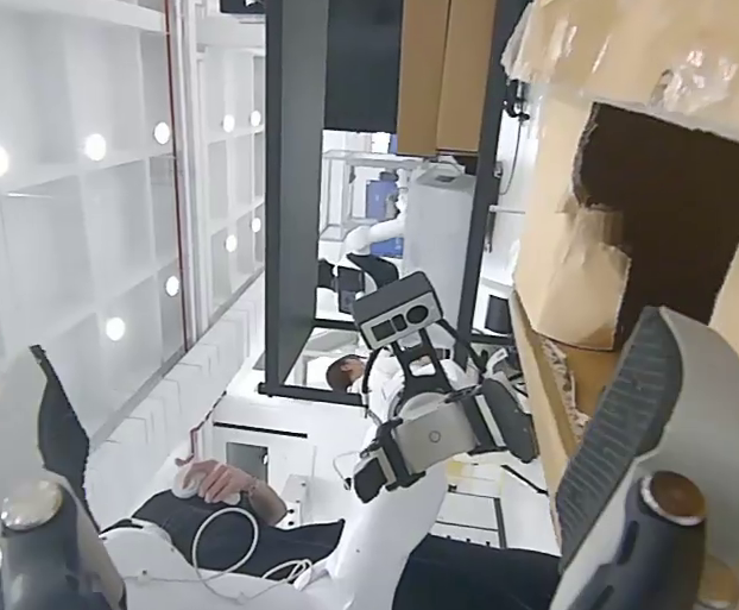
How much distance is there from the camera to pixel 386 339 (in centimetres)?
44.7

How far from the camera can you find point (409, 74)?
81.9 centimetres

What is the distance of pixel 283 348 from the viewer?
98.6 centimetres

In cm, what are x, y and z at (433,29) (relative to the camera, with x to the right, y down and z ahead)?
(8.9, -38.0, 78.6)

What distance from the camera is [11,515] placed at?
80 mm

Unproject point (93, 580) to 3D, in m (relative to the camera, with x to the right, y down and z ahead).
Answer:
(-0.036, 0.037, 0.077)

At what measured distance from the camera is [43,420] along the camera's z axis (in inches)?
3.85

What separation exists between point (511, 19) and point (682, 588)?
80.8cm

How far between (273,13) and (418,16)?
0.205 metres

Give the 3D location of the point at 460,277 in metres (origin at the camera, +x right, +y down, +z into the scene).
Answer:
(0.139, -0.036, 0.886)

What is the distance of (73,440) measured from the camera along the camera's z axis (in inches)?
4.05

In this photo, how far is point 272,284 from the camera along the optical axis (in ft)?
3.031

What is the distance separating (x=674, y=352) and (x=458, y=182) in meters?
0.794

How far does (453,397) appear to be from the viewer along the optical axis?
0.423 m

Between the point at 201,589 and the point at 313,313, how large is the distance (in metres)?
0.673

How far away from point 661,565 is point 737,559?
21 millimetres

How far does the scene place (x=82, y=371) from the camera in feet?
16.512
